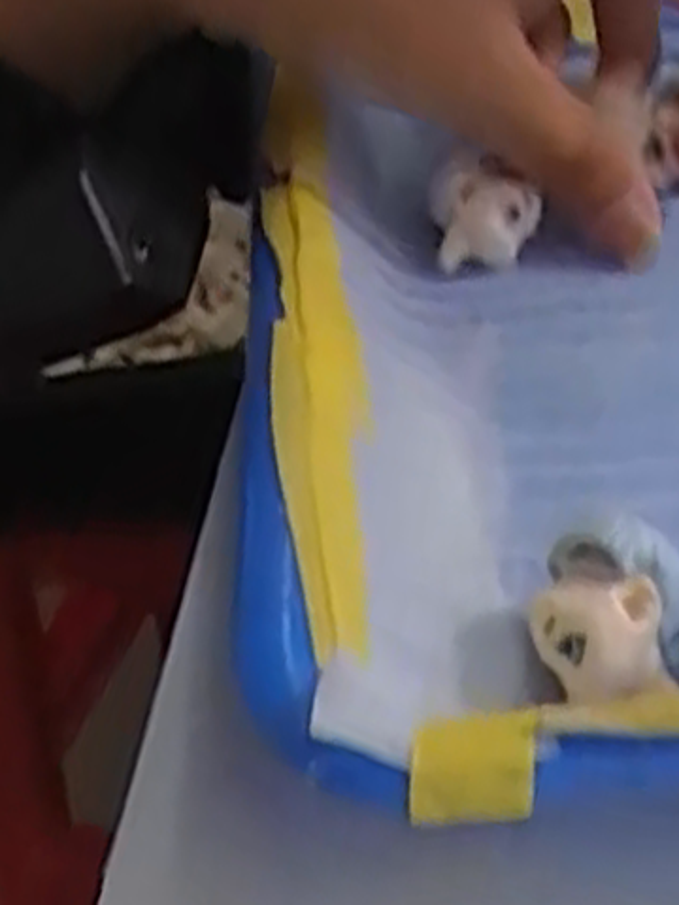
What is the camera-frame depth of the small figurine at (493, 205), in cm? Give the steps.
Edge pixels: (455, 152), (455, 273)
Physical size across the view ≈ 2.6 cm
Size in pixels = 273 − 152 = 121 px
Focal length ≈ 1470 px
Depth = focal length × physical size ÷ size in pixels = 1470 × 2.6 ÷ 121 = 31.6 cm
